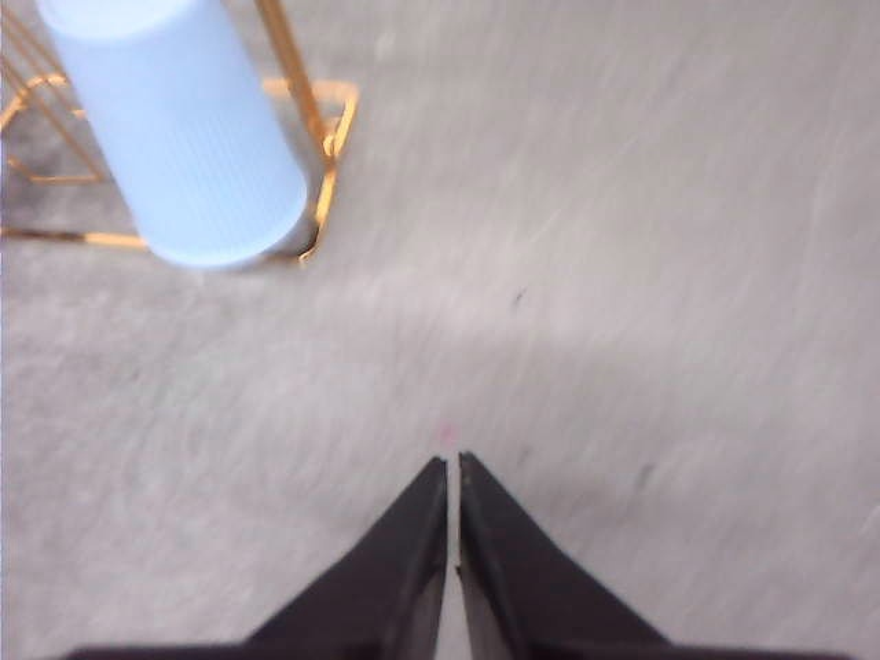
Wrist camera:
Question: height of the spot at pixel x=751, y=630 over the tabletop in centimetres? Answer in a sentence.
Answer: Its height is 0.0 centimeters.

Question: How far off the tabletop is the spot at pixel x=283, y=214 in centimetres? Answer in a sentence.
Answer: It's 5.0 centimeters up.

